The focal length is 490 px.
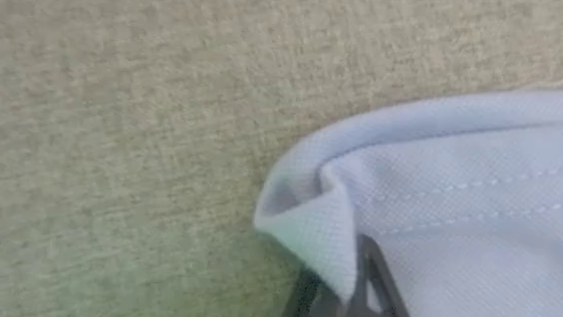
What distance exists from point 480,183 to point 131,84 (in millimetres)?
72

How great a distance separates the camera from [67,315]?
9.2 centimetres

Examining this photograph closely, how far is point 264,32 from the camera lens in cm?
10.0

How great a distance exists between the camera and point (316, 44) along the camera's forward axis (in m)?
0.101

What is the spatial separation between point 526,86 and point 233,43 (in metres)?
0.062

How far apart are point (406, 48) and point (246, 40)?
0.032 meters

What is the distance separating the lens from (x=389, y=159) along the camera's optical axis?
0.319 feet

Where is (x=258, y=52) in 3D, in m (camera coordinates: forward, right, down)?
(0.100, -0.004, -0.021)

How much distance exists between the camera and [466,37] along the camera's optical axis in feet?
0.338

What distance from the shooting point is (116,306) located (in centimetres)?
9.3

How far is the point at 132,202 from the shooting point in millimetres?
95

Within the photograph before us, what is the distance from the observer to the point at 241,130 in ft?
0.321

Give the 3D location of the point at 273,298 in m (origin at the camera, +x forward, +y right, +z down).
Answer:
(0.094, -0.002, 0.027)

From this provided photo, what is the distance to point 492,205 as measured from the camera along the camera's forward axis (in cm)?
9.7

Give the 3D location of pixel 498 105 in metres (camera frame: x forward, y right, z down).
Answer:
(0.100, 0.045, -0.011)

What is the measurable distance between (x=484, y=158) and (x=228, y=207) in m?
0.053

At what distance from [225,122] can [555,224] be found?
71mm

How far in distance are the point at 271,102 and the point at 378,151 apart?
0.023 m
